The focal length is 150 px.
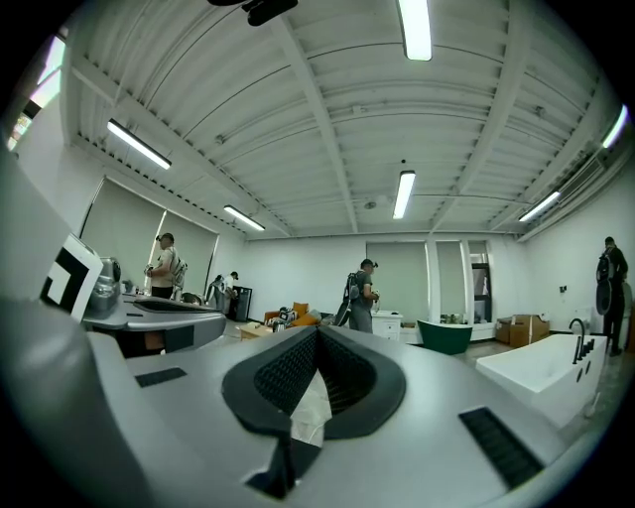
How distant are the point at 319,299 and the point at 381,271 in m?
1.71

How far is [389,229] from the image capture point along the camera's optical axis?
3.46 m

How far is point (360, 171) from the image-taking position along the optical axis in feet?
6.60

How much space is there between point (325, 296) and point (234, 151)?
11.575ft

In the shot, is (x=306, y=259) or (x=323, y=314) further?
(x=306, y=259)

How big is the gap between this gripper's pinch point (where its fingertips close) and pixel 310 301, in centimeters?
390.1

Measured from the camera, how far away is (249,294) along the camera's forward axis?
421.8cm

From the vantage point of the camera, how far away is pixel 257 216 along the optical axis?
3.62m

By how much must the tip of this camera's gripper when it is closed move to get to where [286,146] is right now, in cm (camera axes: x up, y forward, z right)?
(145.1, 158.4, -41.6)

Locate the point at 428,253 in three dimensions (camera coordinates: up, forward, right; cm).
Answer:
(-0.7, 327.7, 275.2)

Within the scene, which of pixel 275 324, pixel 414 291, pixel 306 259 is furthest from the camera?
pixel 306 259

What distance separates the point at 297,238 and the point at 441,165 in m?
3.83

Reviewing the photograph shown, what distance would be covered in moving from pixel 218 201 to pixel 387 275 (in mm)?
4456

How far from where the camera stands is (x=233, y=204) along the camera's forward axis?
10.450ft

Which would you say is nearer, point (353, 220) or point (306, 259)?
point (353, 220)

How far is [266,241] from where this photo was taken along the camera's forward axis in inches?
187.59

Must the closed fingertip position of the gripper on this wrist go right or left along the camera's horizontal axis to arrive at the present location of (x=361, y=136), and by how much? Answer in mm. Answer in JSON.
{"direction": "right", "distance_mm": 514}

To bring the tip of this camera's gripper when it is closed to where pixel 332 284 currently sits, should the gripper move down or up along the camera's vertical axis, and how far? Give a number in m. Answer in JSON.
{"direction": "down", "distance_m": 0.743}

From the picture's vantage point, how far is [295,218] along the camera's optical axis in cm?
374.3

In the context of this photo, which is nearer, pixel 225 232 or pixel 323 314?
pixel 323 314

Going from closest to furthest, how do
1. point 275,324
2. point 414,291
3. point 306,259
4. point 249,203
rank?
point 275,324, point 249,203, point 414,291, point 306,259

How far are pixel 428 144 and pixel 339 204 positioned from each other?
74.23 inches

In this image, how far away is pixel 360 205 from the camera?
9.587 ft

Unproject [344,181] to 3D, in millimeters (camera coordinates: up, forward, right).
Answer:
(1033, 2001, 373)

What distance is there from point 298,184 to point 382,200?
143.3 centimetres

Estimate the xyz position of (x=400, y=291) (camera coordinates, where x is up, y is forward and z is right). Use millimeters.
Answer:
(-928, 3330, 1992)

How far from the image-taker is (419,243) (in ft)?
11.39
